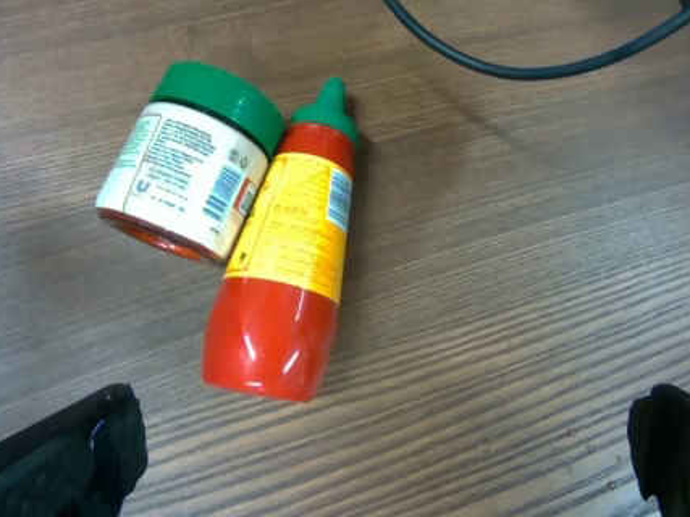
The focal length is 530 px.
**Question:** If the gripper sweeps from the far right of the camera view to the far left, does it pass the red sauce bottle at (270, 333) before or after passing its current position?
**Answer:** after

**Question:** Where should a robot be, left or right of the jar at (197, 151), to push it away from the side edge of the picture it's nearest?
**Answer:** left

